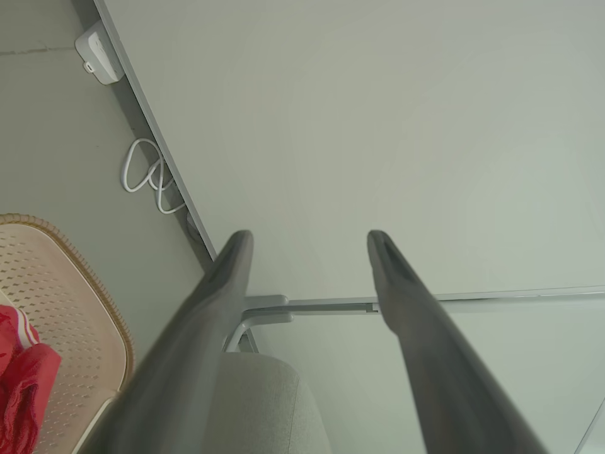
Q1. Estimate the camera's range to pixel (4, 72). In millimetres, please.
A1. Around 464 mm.

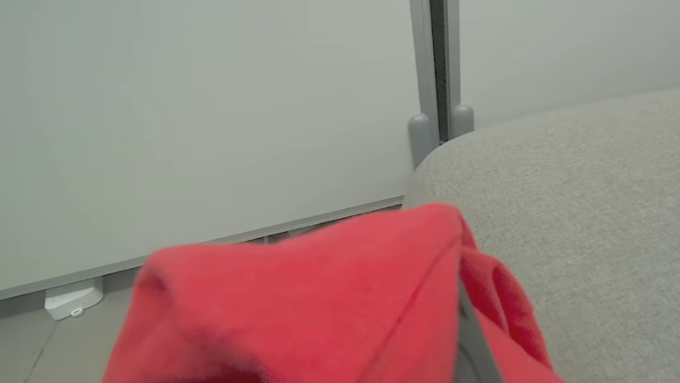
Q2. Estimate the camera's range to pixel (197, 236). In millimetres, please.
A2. Around 839 mm.

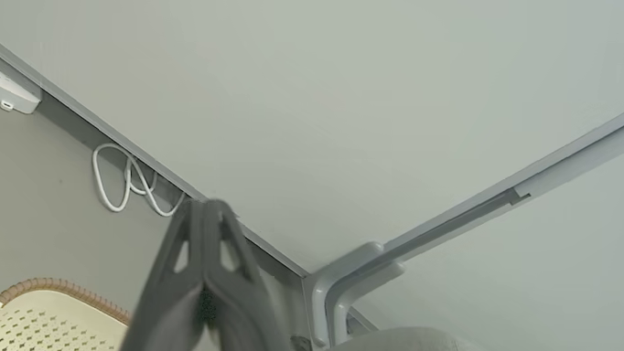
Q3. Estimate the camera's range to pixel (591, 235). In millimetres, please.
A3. Around 965 mm.

